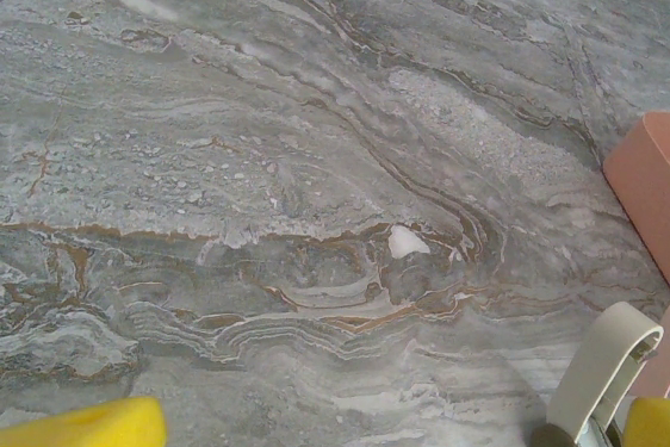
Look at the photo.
[request] In order to align with the tray located at (668, 218), should the arm translate left or right?
[reply] Right
[request] How far off is the tray located at (668, 218) from whoever took this picture?
[reply] ~0.286 meters
